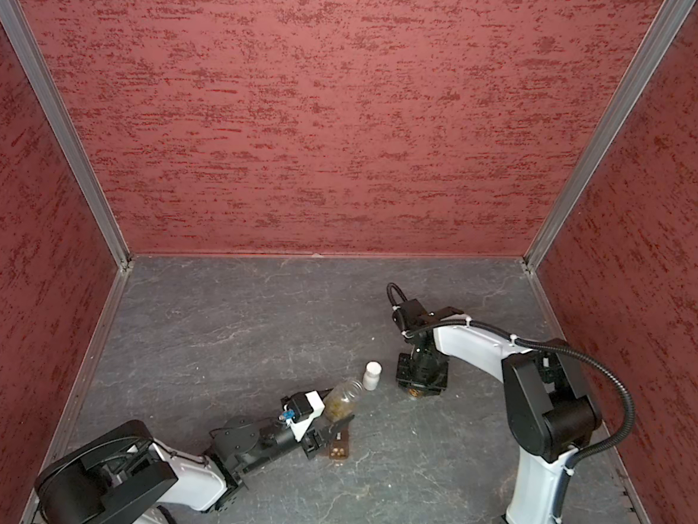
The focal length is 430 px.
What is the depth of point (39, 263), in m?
0.898
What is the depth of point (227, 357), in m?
1.031
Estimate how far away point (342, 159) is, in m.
1.020
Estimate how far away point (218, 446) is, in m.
0.633
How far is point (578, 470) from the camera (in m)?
0.865
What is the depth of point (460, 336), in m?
0.669
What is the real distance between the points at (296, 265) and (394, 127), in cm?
45.5
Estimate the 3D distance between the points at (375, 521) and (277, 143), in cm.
82.1
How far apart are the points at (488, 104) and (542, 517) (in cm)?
78.8
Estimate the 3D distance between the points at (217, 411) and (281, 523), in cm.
27.1
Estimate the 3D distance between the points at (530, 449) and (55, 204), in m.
1.024
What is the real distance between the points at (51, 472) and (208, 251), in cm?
87.1
